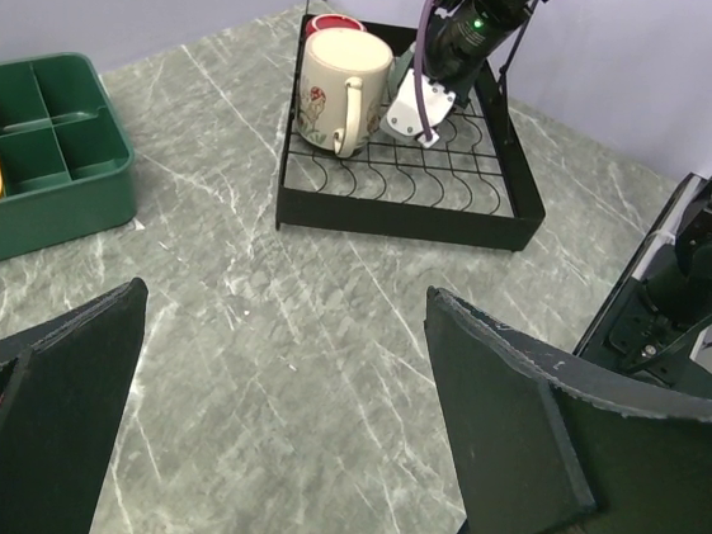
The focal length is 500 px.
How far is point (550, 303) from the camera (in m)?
0.529
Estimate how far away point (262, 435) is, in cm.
40.8
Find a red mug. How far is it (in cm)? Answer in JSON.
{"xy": [321, 22], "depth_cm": 65.2}
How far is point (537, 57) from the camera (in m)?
0.777
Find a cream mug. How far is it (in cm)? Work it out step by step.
Pixel: (347, 62)
Endpoints: (326, 150), (354, 29)
Size in pixels = sqrt((354 - 326)**2 + (150 - 29)**2) = 124 px
Actual size ~ 14.6 cm
Distance = focal length * actual size / size in pixels = 500 * 14.6 / 124 = 58.9 cm
